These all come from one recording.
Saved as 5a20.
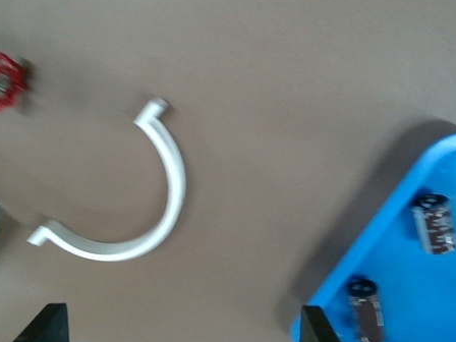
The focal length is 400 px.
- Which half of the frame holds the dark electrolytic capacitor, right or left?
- Right.
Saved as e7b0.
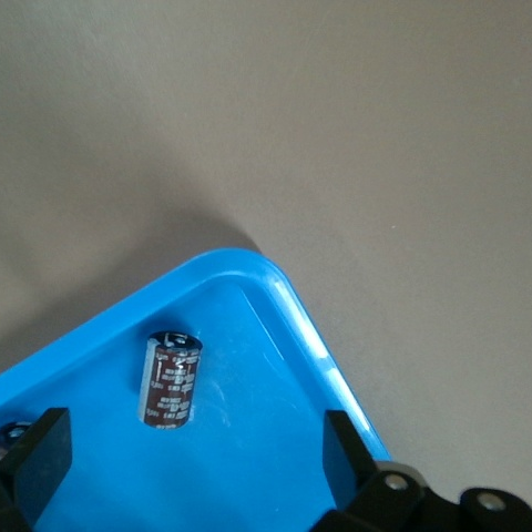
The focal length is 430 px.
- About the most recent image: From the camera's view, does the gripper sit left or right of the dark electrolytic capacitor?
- Right.
